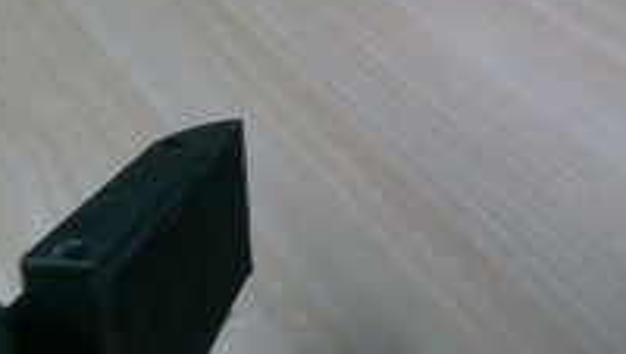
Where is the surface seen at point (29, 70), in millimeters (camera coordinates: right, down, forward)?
(-65, -25, 172)

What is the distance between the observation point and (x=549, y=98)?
135mm

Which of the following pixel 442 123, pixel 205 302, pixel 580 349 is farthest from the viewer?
pixel 442 123

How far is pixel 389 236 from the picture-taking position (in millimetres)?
127

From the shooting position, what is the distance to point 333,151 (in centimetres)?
14.0

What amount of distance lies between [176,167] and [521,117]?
0.078 metres

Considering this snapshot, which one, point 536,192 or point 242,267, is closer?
point 242,267

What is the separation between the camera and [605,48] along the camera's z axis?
13.9 centimetres

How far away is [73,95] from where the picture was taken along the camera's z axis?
16.4cm

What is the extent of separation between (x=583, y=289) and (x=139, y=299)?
0.076m

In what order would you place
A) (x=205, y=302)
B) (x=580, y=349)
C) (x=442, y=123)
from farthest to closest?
(x=442, y=123)
(x=580, y=349)
(x=205, y=302)

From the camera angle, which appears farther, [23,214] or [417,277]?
[23,214]

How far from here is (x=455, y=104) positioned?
0.140m

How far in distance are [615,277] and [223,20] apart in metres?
0.107

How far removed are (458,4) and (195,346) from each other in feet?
0.341

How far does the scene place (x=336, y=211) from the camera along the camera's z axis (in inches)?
5.20

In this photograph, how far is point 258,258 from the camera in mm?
131

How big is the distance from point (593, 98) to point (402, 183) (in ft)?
0.143

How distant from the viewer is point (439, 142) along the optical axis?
0.135m

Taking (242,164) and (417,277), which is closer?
(242,164)

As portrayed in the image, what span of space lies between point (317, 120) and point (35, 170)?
0.193ft

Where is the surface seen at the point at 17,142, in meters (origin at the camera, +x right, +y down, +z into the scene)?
(-0.062, -0.008, 0.160)

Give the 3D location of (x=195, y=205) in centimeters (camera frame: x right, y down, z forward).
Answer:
(-1.3, 0.3, 8.1)
